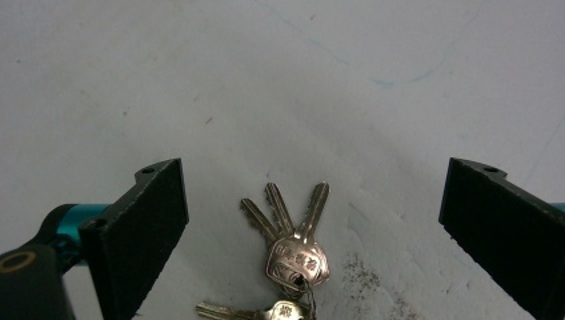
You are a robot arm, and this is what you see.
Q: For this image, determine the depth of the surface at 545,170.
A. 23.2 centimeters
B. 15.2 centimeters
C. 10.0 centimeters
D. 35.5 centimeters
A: B
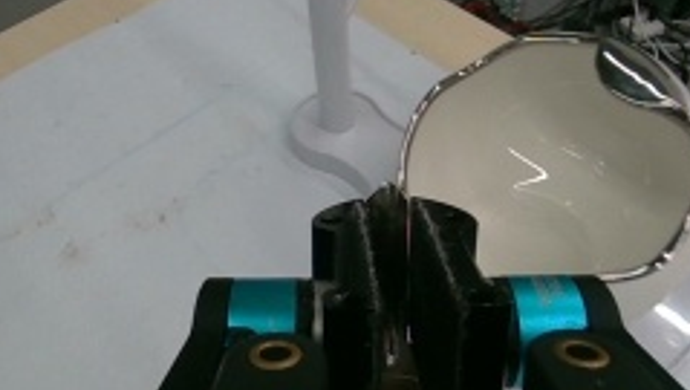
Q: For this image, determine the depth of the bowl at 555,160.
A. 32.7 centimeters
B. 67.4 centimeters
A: A
